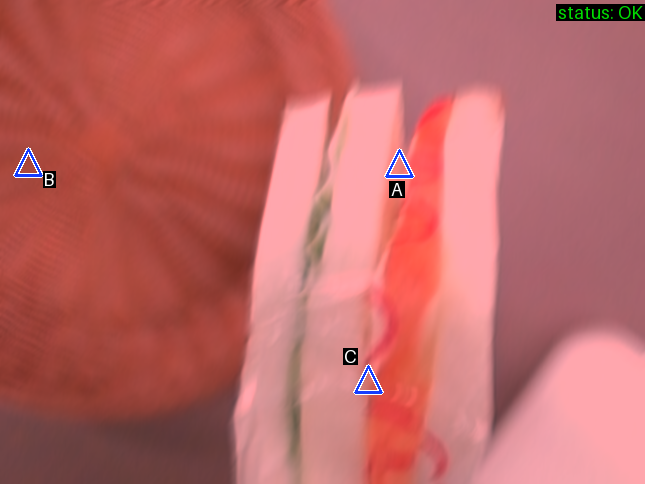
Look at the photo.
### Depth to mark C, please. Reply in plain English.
It's roughly 0.110 meters from the lens.

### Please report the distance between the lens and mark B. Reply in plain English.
It's roughly 0.409 meters from the lens.

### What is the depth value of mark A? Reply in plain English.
Somewhere near 0.130 meters.

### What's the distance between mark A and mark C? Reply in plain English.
It comes to 0.043 meters.

